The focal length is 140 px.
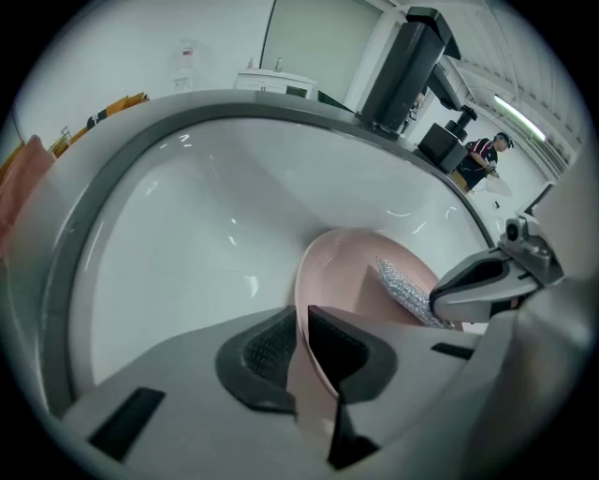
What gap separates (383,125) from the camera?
0.13 meters

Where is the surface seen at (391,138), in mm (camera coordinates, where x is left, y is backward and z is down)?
(-109, -131, -121)

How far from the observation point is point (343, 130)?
4.34 inches

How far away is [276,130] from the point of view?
9.8cm

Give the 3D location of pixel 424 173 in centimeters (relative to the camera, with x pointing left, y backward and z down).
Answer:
(-18.8, -16.2, -10.0)

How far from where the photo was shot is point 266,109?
8.5cm

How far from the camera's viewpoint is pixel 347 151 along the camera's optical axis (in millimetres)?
127

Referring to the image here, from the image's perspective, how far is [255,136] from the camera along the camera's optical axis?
0.316 ft

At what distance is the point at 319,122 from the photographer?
0.10 metres

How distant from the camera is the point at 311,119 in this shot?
0.324ft

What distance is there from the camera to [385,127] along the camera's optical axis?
0.419 feet
